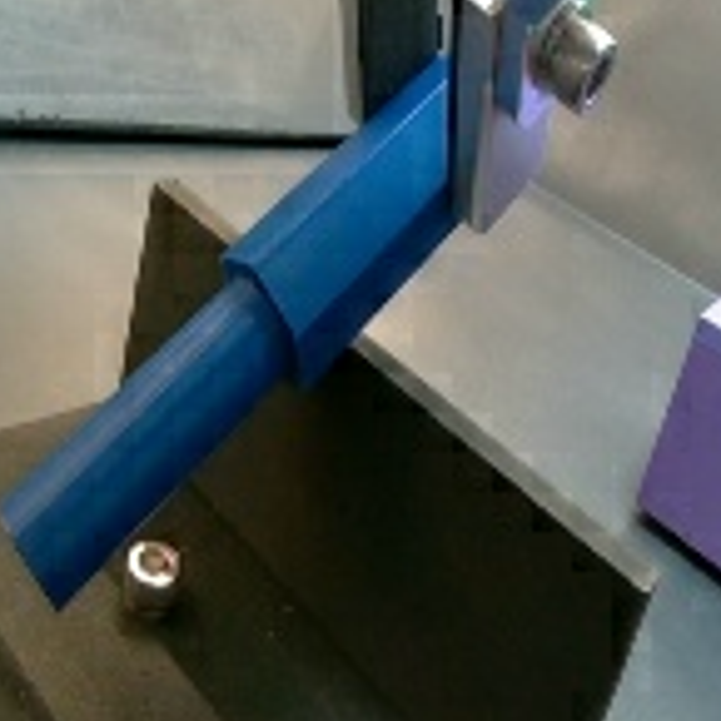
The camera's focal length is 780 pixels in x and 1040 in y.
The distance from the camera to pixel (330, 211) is 127 mm.
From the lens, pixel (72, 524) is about 120 mm away.
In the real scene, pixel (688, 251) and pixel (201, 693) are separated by 452 mm, point to point.
